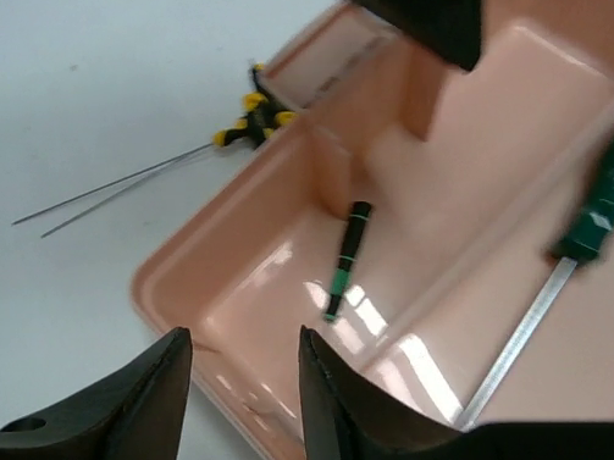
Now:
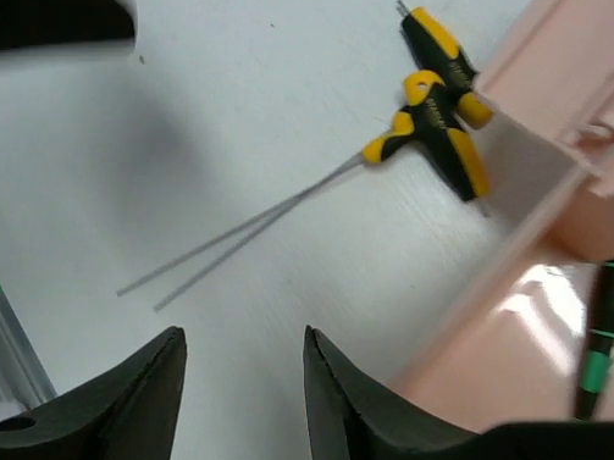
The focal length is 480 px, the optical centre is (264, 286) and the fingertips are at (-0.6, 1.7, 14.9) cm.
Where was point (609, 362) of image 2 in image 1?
[348, 276]
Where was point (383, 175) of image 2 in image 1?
[225, 159]
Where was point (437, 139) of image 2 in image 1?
[258, 135]
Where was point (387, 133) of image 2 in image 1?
[230, 127]
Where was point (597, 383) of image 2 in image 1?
[340, 289]
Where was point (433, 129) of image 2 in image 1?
[256, 127]
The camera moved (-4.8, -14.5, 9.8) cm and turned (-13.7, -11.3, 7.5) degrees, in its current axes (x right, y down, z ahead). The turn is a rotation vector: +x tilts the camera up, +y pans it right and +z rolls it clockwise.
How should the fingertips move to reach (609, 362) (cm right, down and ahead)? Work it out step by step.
Match in image 1: (348, 276)
Lens distortion: small
Corrected for the turn = (348, 276) rotated by (13.7, 11.3, -7.5) degrees = (446, 135)
Shift in y = 135 - 362 = -227 px
Pixels from centre = 135 - 286 = -151 px
Depth = (focal length · move down - pixels from centre · move ahead) / shift = (480 · (-14.5) - (-151) · 9.8) / (-227) = (-6960 - (-1479.8)) / (-227) = -5480.2 / (-227) = 24.1 cm
Right of the camera ≈ 17.6 cm
Down from the camera ≈ 3.9 cm
Offset = (right, down, depth) - fingertips = (17.6, 3.9, 24.1) - (-0.6, 1.7, 14.9) = (18.2, 2.2, 9.2) cm
Is that point where the fingertips would close? no
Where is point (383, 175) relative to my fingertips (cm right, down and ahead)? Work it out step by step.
Match in image 1: (225, 159)
Lens distortion: small
Corrected for the turn = (225, 159) rotated by (13.7, 11.3, -7.5) degrees = (295, 26)
Shift in y = 26 - 175 = -149 px
Pixels from centre = 26 - 286 = -260 px
Depth = (focal length · move down - pixels from centre · move ahead) / shift = (480 · (-14.5) - (-260) · 9.8) / (-149) = (-6960 - (-2548)) / (-149) = -4412 / (-149) = 29.6 cm
Right of the camera = (x - centre x) · depth / focal length = (383 - 264) · 29.6 / 480 = 7.3 cm
Down from the camera = (y - centre y) · depth / focal length = (175 - 286) · 29.6 / 480 = -6.8 cm
Offset = (right, down, depth) - fingertips = (7.3, -6.8, 29.6) - (-0.6, 1.7, 14.9) = (7.9, -8.5, 14.7) cm
Is that point where the fingertips would close? no
